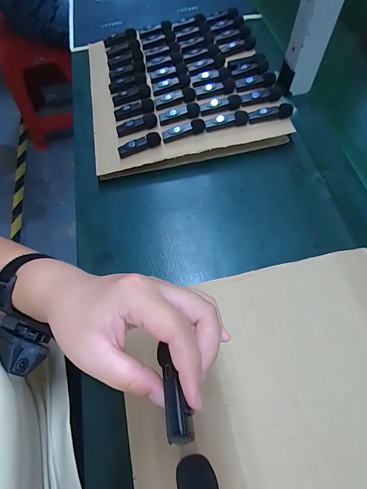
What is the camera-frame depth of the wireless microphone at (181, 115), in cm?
44.8
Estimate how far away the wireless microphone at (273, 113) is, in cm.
42.4
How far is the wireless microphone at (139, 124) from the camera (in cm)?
44.8
